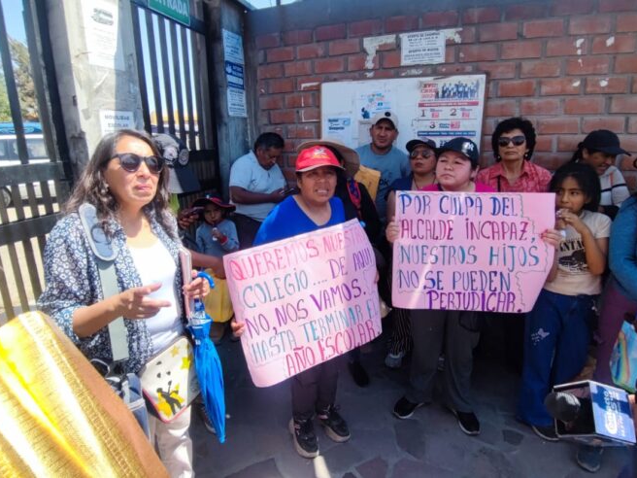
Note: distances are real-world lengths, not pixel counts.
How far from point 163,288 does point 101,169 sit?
1.84ft

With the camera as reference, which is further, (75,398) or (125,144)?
(125,144)

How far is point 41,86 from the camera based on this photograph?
8.00 ft

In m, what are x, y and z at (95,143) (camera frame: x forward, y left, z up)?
(2.59, 1.48, 0.64)

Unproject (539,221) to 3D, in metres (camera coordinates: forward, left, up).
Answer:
(2.35, -1.30, 0.10)

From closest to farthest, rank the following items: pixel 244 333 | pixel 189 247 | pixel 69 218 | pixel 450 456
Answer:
1. pixel 69 218
2. pixel 244 333
3. pixel 450 456
4. pixel 189 247

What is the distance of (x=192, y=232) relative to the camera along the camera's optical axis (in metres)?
4.03

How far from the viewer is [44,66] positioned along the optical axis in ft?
7.97

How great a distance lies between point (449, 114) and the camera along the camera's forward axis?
3.49 metres

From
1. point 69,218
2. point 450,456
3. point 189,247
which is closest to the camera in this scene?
point 69,218

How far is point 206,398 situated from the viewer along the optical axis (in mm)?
1786

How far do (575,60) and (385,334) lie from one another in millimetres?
2786

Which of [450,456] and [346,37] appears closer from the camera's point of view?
[450,456]

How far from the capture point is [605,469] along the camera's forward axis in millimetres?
2364

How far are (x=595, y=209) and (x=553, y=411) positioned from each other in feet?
5.45

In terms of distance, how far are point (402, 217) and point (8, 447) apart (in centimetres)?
215

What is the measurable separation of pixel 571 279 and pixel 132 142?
258cm

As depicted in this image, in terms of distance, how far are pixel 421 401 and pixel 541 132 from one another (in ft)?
7.82

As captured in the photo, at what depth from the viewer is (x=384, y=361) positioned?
11.5 ft

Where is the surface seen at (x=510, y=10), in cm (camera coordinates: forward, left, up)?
(320, -154, 184)

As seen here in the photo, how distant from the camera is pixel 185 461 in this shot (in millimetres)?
1910

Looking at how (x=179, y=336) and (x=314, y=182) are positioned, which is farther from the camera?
(x=314, y=182)

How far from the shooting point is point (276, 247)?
213cm
